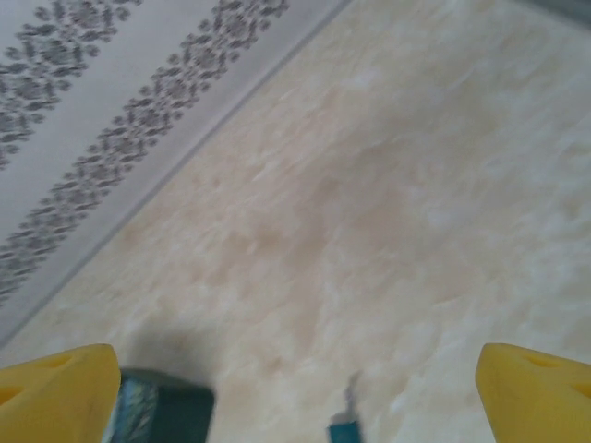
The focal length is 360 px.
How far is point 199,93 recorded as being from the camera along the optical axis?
0.529 metres

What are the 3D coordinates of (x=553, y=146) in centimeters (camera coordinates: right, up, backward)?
(19.8, 6.1, -27.6)

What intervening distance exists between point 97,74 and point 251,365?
1.333 feet

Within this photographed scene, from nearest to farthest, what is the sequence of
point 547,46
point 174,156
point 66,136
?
point 547,46, point 66,136, point 174,156

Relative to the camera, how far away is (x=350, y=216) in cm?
35.6

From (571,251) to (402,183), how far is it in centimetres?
14.0

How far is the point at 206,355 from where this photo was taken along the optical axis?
0.394m

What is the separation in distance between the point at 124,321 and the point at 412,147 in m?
0.434

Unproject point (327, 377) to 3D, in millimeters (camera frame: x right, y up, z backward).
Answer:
(27, -130, -309)

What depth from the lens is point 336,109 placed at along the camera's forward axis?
16.54 inches

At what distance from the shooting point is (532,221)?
265 millimetres

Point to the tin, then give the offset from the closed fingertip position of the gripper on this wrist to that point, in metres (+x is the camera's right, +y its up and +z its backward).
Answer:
(157, 415), offset (-0.120, -0.128, -0.216)

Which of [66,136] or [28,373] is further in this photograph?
[66,136]

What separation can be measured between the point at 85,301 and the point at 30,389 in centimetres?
59.0

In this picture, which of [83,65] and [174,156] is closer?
[83,65]

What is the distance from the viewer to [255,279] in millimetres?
394

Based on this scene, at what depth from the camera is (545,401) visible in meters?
0.069

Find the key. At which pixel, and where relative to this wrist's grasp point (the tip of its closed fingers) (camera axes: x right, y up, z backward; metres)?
(344, 423), offset (0.039, -0.122, -0.194)

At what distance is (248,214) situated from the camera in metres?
0.437
